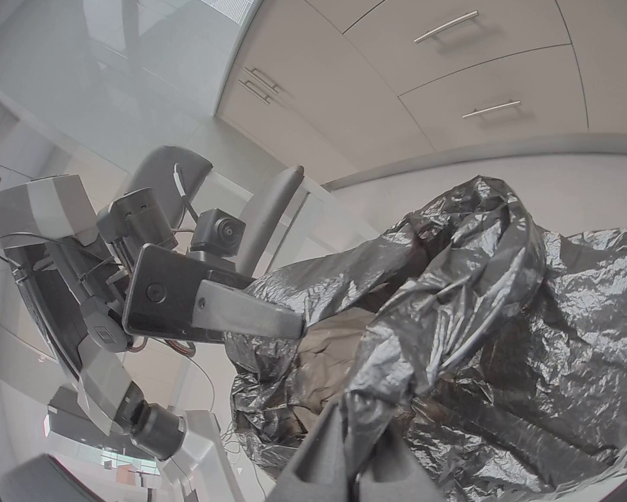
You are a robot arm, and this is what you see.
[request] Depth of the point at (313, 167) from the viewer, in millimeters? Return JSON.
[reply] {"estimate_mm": 1124}
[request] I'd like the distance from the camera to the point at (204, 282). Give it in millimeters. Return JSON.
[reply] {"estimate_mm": 118}
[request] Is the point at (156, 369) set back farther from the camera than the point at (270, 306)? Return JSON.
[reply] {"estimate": true}
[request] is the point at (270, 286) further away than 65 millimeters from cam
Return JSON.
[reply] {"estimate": true}
